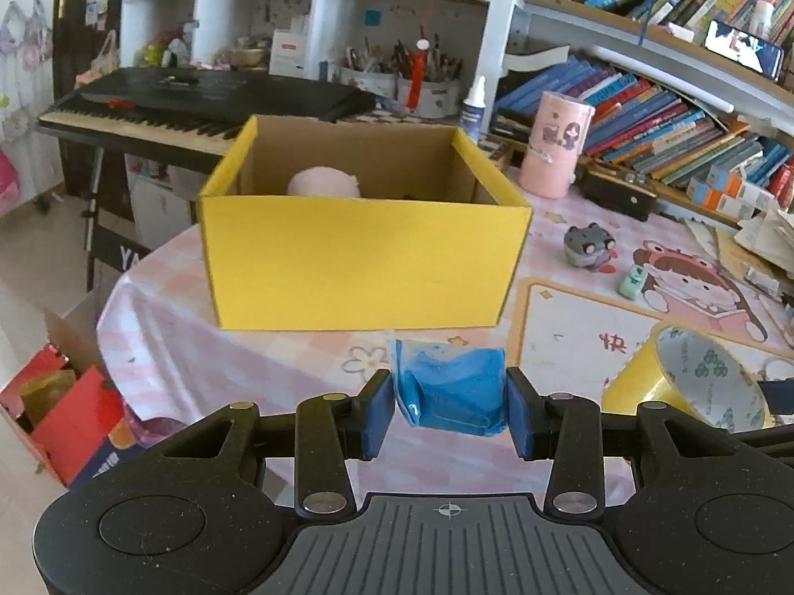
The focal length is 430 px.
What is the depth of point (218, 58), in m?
0.95
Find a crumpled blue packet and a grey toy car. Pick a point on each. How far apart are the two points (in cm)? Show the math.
Crumpled blue packet: at (452, 392), depth ≈ 13.4 cm
Grey toy car: at (589, 244), depth ≈ 46.8 cm
Offset across the image ≈ 17.2 cm
Depth offset = 46.8 - 13.4 = 33.4 cm
Distance = √(offset across the image² + depth offset²) = √(17.2² + 33.4²) = 37.6 cm
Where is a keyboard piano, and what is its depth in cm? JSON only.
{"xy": [181, 105], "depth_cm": 70.6}
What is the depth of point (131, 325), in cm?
34.6
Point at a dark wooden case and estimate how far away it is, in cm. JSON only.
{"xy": [618, 193], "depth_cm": 67.8}
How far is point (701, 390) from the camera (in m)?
0.21
